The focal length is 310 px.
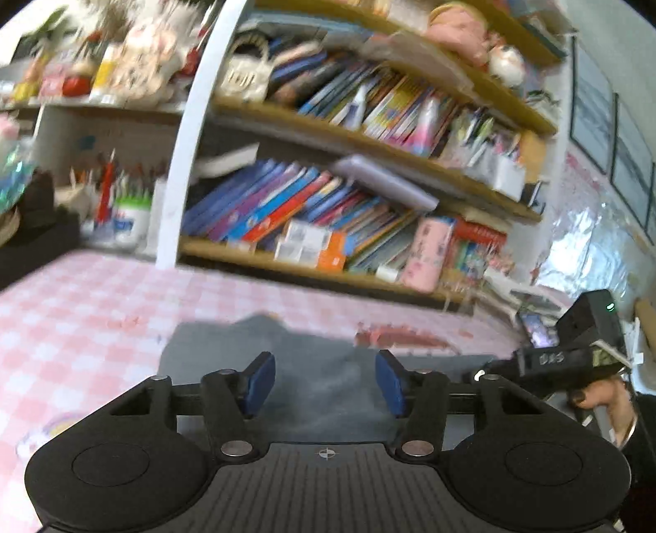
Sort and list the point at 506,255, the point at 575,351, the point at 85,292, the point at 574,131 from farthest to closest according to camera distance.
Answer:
1. the point at 574,131
2. the point at 506,255
3. the point at 85,292
4. the point at 575,351

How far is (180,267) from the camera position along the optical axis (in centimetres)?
52.0

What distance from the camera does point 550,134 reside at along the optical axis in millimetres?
709

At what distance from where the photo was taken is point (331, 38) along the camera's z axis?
1.690ft

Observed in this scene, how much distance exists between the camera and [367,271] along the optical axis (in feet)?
2.260

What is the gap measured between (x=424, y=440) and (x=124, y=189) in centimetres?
72.9

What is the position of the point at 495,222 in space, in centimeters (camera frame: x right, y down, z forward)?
(48.0, -13.2, 79.2)

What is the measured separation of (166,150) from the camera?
69.8 cm

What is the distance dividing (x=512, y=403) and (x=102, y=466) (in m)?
0.106

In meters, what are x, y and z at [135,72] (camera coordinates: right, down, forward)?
(-0.344, -0.355, 0.394)

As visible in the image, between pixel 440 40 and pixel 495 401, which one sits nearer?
pixel 495 401

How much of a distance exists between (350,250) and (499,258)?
46.7cm

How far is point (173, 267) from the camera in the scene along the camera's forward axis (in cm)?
50.6

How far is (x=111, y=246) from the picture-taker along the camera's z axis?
20.56 inches

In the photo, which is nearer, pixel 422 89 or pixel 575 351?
pixel 575 351

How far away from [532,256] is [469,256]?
21.6 centimetres

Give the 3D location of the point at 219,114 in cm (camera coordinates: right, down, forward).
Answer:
(-22.6, -32.1, 56.7)

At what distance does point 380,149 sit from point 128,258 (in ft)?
1.764

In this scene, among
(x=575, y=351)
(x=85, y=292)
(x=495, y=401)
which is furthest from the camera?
(x=85, y=292)

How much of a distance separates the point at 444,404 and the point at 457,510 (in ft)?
0.123

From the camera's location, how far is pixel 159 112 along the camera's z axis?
518mm

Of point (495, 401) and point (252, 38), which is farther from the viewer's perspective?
point (252, 38)

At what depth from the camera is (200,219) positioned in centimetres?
58.7
